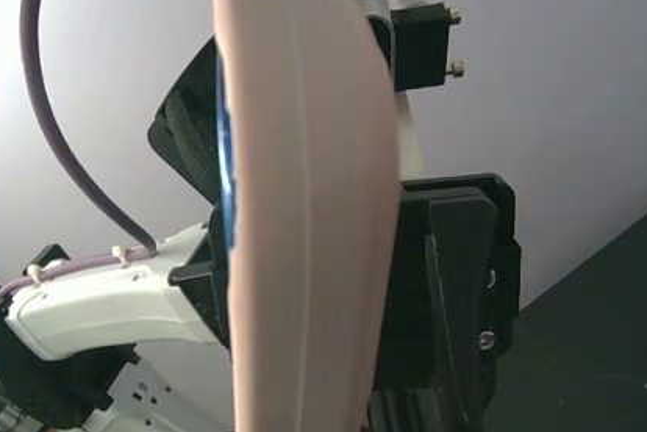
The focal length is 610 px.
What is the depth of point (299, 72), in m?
0.048
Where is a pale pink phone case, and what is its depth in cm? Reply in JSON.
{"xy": [310, 104], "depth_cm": 4.6}
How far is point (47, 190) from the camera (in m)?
0.763
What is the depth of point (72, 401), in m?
0.476
